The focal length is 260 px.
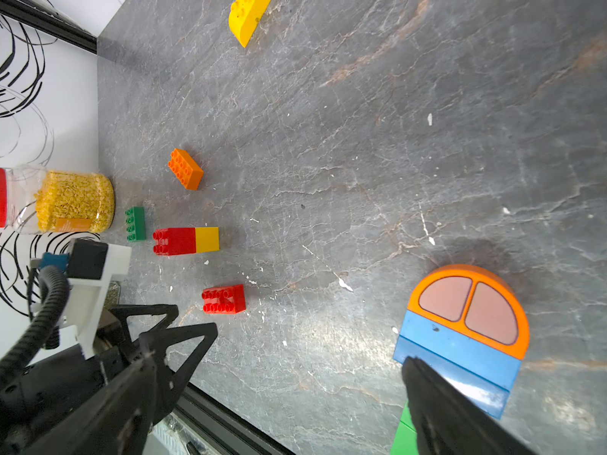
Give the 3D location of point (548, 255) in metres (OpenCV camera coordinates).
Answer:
(0.153, 0.017, 0.177)

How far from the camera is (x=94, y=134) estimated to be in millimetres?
658

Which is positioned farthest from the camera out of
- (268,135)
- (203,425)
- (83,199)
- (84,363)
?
(83,199)

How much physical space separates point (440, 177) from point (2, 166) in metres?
0.865

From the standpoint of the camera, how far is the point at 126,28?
519mm

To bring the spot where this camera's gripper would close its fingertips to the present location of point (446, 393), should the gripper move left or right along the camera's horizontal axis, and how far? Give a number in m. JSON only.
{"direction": "right", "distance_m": 0.050}

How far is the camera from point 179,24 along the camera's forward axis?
40.4 cm

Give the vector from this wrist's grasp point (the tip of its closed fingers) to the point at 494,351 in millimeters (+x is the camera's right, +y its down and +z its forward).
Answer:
(122, 19, 70)

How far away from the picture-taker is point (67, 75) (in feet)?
2.008

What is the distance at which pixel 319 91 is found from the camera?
0.265m

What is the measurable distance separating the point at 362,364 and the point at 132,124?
0.588 m

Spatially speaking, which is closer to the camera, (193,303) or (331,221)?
(331,221)

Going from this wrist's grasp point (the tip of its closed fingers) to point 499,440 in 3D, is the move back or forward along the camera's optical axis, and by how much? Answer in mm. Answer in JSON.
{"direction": "back", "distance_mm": 31}

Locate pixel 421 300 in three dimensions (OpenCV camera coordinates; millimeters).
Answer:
(82, 48, 187)

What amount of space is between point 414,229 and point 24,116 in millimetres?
870

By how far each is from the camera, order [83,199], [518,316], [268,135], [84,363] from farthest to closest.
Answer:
[83,199] → [268,135] → [84,363] → [518,316]

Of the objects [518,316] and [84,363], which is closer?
[518,316]

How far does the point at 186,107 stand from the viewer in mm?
398

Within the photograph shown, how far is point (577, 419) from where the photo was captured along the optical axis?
0.561 feet

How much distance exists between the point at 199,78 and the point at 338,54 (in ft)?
0.770

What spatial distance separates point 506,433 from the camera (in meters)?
0.067

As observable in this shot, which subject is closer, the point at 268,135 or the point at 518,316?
the point at 518,316

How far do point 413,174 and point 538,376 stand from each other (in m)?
0.149

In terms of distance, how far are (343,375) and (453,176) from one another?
193mm

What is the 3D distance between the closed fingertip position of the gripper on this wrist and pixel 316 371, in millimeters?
200

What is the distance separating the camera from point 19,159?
54.4cm

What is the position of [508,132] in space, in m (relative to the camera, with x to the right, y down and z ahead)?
(0.138, -0.060, 0.187)
